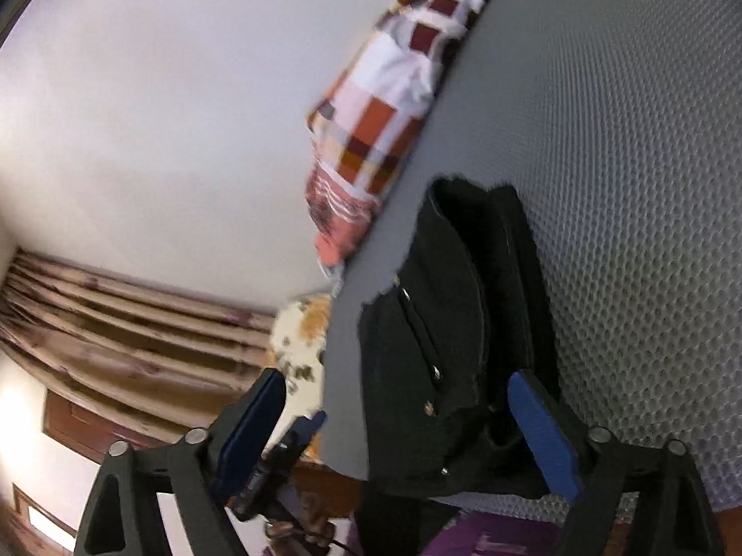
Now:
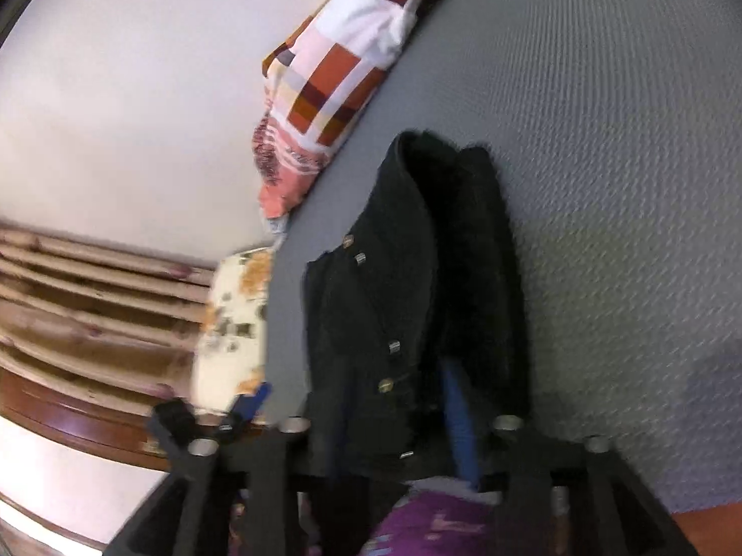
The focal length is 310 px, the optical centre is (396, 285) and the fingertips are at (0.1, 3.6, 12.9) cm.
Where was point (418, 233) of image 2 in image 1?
[455, 267]
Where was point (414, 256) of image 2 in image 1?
[452, 287]
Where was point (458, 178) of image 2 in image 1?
[489, 216]
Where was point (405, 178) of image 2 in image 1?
[441, 220]
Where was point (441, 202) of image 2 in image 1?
[476, 240]
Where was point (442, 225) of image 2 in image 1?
[479, 260]
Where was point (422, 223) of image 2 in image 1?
[457, 257]
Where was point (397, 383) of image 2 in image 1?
[442, 407]
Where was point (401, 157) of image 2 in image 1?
[435, 201]
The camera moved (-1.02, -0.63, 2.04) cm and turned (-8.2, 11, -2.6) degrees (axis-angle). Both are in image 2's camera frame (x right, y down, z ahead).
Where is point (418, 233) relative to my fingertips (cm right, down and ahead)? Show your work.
In image 1: (455, 267)
Lens distortion: small
With the camera's turn undone = (455, 267) rotated by (8.2, -11, 2.6) degrees = (397, 224)
Disparity in x = 397 − 418 = -21 px
Pixels from centre = 397 − 396 = 1 px
Depth = (focal length × move right − pixels from centre × move ahead) ÷ disparity = (310 × (-1.02) − 1 × 2.04) ÷ (-21) = (-316.2 − 2.04) ÷ (-21) = -318.24 ÷ (-21) = 15.2 cm
Right of the camera = (x − centre x) × depth ÷ focal length = (418 − 396) × 15.2 ÷ 310 = 1.1 cm
Down from the camera = (y − centre y) × depth ÷ focal length = (233 − 285) × 15.2 ÷ 310 = -2.5 cm
From the fingertips = (right, down, depth) − fingertips = (1.1, -2.5, 15.2) − (0.1, 3.6, 12.9) = (1.0, -6.1, 2.3) cm
Would closing now pinch that exact spot? no
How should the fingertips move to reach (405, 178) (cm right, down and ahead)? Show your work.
In image 1: (441, 220)
Lens distortion: small
With the camera's turn undone = (441, 220) rotated by (8.2, -11, 2.6) degrees = (386, 174)
Disparity in x = 386 − 405 = -19 px
Pixels from centre = 386 − 396 = -10 px
Depth = (focal length × move right − pixels from centre × move ahead) ÷ disparity = (310 × (-1.02) − (-10) × 2.04) ÷ (-19) = (-316.2 − (-20.4)) ÷ (-19) = -295.8 ÷ (-19) = 15.6 cm
Right of the camera ≈ 0.5 cm
Down from the camera ≈ -5.6 cm
From the fingertips = (right, down, depth) − fingertips = (0.5, -5.6, 15.6) − (0.1, 3.6, 12.9) = (0.4, -9.2, 2.7) cm
Would closing now pinch that exact spot? no
